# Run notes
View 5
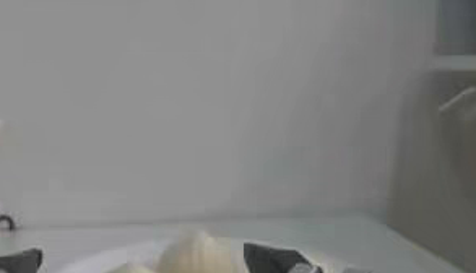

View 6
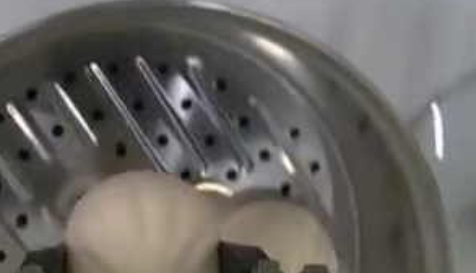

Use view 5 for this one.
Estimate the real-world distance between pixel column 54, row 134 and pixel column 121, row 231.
0.157 metres

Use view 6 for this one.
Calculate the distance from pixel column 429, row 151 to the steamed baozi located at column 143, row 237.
0.377 metres

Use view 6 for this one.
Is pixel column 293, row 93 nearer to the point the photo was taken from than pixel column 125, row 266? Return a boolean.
false

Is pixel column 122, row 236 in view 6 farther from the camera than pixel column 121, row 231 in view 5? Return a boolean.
false

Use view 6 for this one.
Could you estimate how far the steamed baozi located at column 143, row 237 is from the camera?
0.228 metres

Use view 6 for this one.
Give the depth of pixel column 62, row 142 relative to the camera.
0.289 metres

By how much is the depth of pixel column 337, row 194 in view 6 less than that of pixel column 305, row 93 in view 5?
0.448 metres

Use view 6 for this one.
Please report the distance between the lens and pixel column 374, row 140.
0.296 metres

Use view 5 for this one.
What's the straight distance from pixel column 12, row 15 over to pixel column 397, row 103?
0.563 metres

